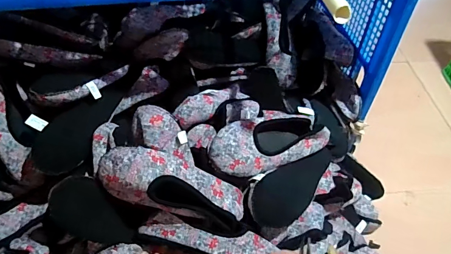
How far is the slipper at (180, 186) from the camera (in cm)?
59.6
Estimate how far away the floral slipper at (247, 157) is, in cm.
68.5
